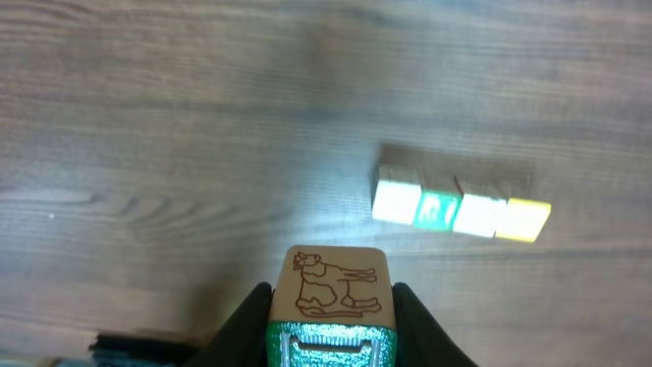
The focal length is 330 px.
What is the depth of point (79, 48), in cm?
23.8
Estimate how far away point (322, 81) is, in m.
0.232
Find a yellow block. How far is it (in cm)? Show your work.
Location: (526, 214)
Endpoints: (503, 216), (544, 223)
Size in the image = sqrt((544 - 503)**2 + (223 - 216)**2) = 42 px
True size ~ 3.0 cm
Depth = focal length * true size / size in the image = 330 * 3.0 / 42 = 23.6 cm
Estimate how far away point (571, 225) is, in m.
0.266
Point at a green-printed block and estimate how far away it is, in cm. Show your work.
Location: (438, 207)
Endpoints: (418, 206), (455, 215)
Size in the image = sqrt((455 - 418)**2 + (215 - 206)**2) = 38 px
True size ~ 2.8 cm
Depth = focal length * true size / size in the image = 330 * 2.8 / 38 = 24.3 cm
